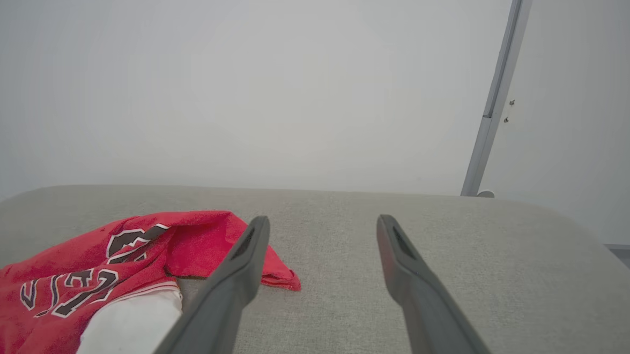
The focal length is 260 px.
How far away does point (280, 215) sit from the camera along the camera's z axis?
1.307ft

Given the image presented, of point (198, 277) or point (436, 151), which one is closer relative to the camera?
point (198, 277)

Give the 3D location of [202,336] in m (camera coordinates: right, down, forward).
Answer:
(-0.027, 0.038, 0.060)

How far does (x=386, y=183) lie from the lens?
0.64 meters

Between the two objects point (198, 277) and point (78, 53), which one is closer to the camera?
point (198, 277)

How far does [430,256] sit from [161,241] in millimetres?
305

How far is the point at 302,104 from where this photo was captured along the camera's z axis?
0.58 m

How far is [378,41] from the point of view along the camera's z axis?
51.7 cm

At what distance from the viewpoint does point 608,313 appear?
9.33 inches

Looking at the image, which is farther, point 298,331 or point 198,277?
point 198,277

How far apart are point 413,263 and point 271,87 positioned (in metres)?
0.55

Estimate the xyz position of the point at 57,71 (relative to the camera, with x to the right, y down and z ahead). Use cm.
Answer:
(-59.4, -24.4, 60.8)

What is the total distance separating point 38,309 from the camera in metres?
0.23

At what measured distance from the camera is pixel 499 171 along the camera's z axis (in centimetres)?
66.4

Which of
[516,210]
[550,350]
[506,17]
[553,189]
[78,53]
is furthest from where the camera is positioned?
[553,189]

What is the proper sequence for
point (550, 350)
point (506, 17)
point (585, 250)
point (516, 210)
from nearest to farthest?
point (550, 350), point (585, 250), point (516, 210), point (506, 17)

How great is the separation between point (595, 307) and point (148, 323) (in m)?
0.43

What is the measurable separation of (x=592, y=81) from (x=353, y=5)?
1.791ft

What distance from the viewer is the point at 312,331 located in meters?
0.23

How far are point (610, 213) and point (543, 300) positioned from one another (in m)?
0.72

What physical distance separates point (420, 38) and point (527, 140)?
0.38 m

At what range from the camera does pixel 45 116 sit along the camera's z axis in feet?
2.18

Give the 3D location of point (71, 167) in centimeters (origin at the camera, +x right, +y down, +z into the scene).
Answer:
(-67.6, -2.6, 72.6)
